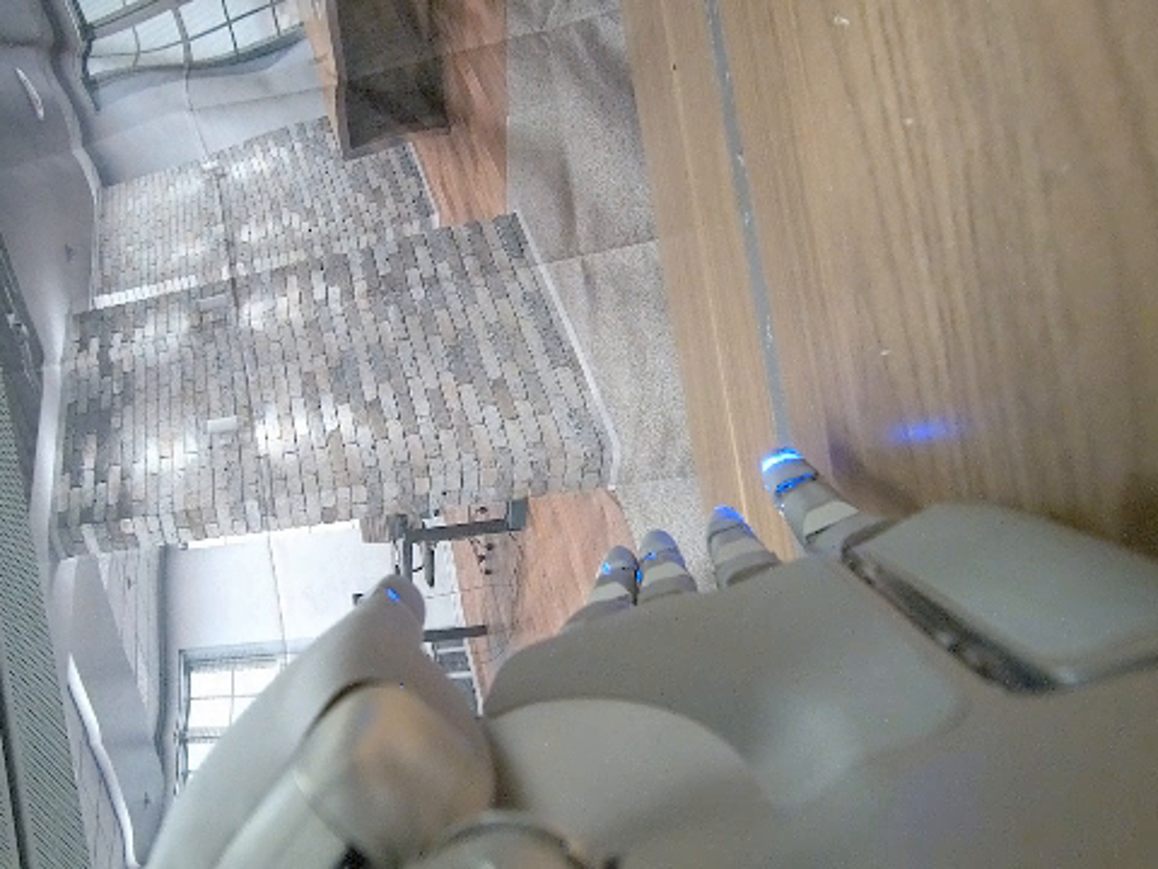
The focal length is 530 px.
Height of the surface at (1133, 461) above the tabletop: 0 mm
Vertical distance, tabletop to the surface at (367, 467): 348 mm
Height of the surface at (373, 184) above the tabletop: 282 mm
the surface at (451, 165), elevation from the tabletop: 192 mm
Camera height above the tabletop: 80 mm
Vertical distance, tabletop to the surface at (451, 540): 262 mm
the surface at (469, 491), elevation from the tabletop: 233 mm
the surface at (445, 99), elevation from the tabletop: 187 mm
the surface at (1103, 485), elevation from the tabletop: 0 mm
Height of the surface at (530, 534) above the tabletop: 173 mm
